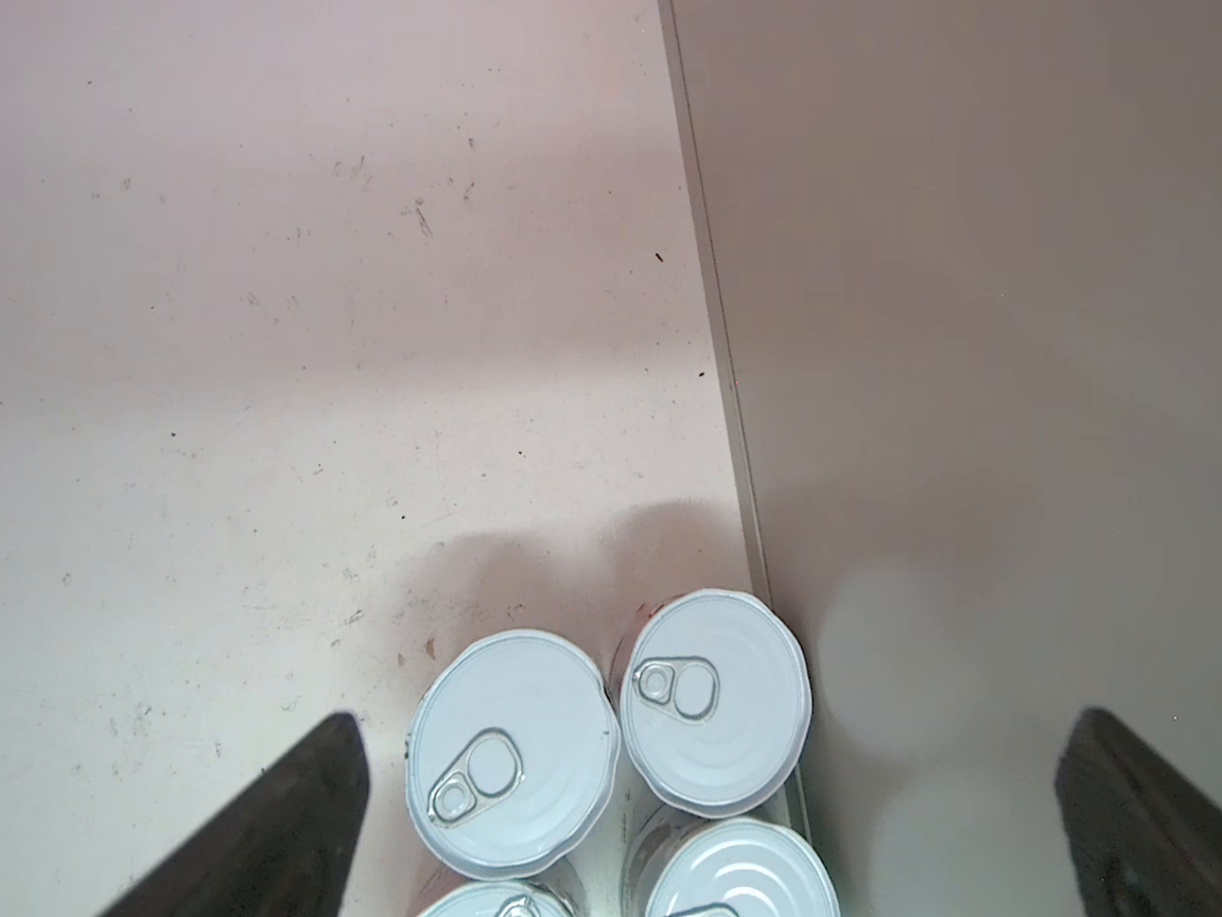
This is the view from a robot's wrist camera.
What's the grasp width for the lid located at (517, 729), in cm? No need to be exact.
Approx. 7 cm.
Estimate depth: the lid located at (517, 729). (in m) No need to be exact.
Approx. 0.26 m.
